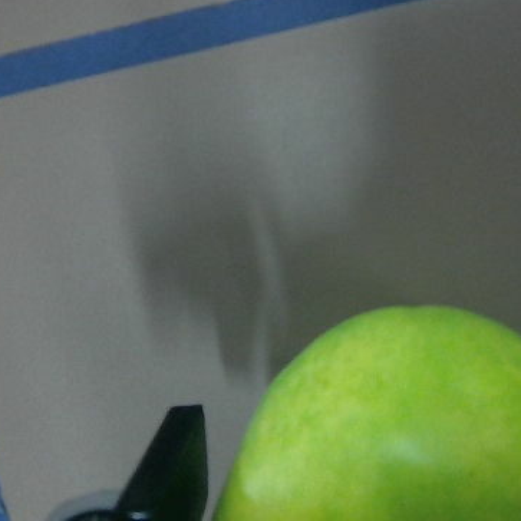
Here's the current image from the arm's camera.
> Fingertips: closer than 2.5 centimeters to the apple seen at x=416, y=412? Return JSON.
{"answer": false}
